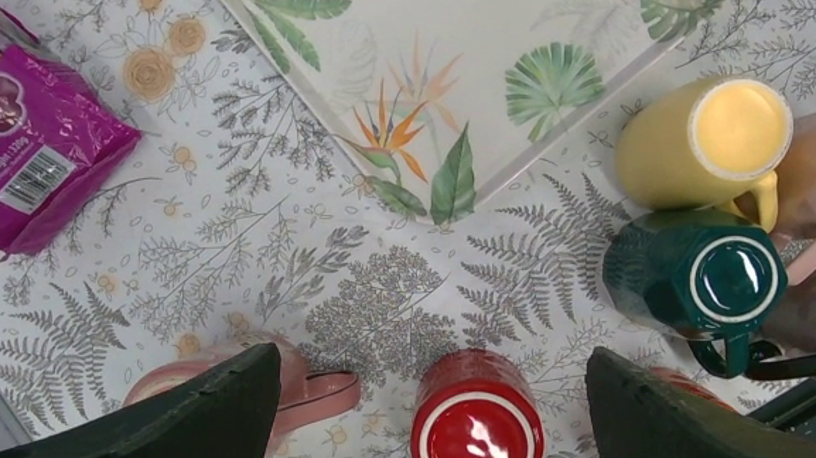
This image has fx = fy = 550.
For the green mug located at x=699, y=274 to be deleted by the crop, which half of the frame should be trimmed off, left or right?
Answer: Right.
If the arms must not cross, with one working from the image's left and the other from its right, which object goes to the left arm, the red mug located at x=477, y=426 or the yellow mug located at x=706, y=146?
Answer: The red mug.
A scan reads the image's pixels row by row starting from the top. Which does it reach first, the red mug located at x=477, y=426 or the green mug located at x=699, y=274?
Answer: The green mug.
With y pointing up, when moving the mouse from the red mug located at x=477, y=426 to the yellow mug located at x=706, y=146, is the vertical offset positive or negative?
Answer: Positive.
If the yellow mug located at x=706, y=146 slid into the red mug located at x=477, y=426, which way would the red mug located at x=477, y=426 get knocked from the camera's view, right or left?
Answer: Left.
